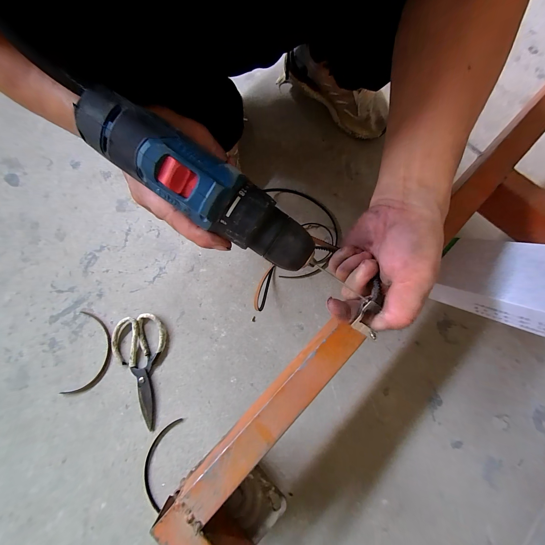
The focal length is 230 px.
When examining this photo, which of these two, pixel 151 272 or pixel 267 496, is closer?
pixel 267 496

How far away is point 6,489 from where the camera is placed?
0.40 metres

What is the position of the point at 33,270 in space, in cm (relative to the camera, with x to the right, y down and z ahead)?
(-48.5, -0.5, 46.4)

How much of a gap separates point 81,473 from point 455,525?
64.9 cm

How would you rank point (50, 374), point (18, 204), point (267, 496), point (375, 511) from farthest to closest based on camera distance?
point (18, 204), point (50, 374), point (375, 511), point (267, 496)

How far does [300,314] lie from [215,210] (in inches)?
13.31

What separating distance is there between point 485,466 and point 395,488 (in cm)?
16.2

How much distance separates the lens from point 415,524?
38.7cm

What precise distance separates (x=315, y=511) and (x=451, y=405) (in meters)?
0.31

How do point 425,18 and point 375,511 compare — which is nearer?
point 425,18

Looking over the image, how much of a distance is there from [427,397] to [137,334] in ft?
1.82

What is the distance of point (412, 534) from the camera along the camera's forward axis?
0.38 meters

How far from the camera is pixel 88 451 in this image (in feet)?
1.33

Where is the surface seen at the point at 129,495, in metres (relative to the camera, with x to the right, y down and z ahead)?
(-0.244, 0.382, 0.391)

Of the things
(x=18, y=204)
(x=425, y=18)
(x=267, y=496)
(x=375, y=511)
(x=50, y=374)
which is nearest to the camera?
(x=425, y=18)

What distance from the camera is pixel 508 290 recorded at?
0.825ft

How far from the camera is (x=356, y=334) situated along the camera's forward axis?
26.6cm

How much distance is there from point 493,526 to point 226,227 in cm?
65.7

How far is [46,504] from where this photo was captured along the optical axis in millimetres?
394

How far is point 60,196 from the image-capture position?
51.1 cm

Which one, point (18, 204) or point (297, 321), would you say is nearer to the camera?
point (297, 321)

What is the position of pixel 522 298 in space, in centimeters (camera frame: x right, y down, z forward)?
(25.8, 2.7, 23.7)

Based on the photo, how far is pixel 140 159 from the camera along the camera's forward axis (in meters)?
0.15
